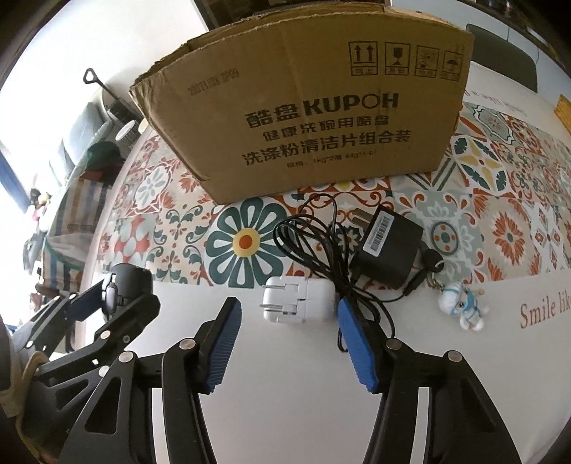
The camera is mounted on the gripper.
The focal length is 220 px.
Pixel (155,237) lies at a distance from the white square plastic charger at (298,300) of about 20.8 centimetres.
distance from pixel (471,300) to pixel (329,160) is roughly 15.7 centimetres
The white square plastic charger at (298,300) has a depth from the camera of 12.8 centimetres.
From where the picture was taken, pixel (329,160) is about 16.7 centimetres away.
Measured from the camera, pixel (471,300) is 11.5 centimetres away.
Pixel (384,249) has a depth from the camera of 13.9 centimetres.
